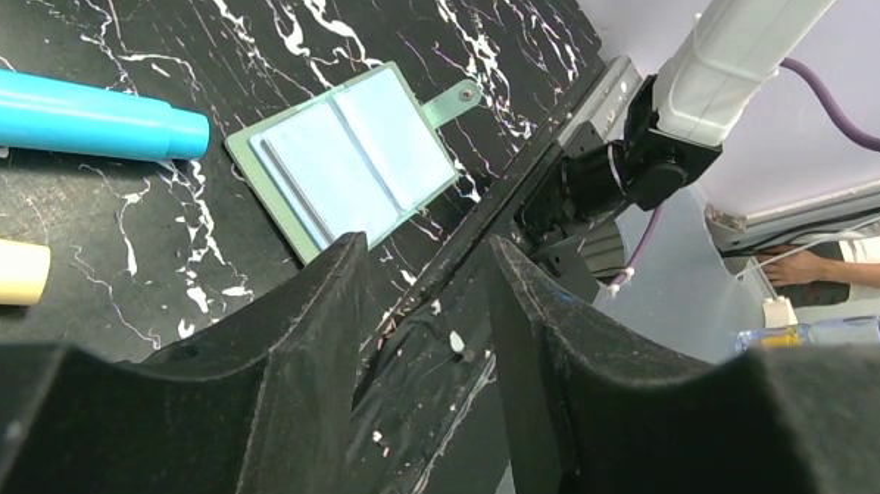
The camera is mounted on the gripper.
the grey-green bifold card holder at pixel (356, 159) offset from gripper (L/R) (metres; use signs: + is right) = -0.049
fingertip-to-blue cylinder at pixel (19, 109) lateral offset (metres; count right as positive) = -0.173
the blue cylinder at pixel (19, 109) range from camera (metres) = 0.241
